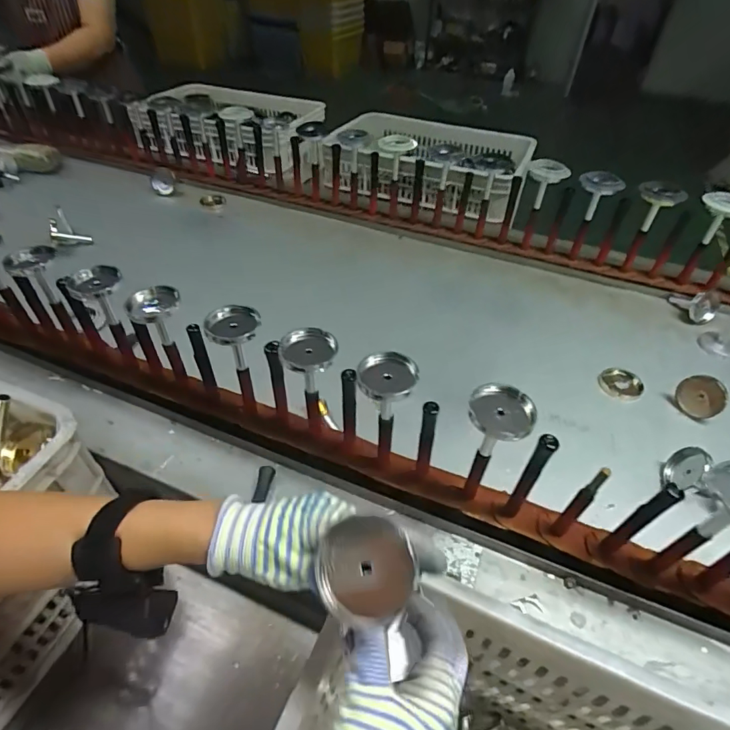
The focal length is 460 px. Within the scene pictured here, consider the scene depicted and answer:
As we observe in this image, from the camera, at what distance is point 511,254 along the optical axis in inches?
41.72

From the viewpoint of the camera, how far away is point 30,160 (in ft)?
4.910

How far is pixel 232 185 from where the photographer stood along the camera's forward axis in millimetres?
1323

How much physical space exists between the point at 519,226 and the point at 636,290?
27.9cm

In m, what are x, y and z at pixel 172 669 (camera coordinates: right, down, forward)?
(-0.248, 0.391, 0.594)

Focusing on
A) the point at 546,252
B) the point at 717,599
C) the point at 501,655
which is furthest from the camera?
the point at 546,252

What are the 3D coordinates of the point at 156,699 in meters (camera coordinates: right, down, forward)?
(-0.260, 0.416, 0.576)

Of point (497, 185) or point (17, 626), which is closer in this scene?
point (17, 626)

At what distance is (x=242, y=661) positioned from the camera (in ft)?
1.970

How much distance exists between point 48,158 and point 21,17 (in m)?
0.416

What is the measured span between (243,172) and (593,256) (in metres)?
1.009

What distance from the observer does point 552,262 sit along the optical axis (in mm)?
1036

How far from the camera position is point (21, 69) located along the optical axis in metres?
1.308

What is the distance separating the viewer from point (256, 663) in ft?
1.967

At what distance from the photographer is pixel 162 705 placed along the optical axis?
22.56 inches

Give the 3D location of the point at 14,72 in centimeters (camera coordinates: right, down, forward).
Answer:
(-100.2, -83.7, 132.0)

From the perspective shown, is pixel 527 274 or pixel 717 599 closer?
pixel 717 599

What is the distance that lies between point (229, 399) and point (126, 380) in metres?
0.168

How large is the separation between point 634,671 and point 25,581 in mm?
469

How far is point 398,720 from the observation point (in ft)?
0.879

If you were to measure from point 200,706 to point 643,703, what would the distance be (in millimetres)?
497

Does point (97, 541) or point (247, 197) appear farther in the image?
point (247, 197)

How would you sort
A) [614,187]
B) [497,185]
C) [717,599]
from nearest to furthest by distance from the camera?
[717,599], [614,187], [497,185]
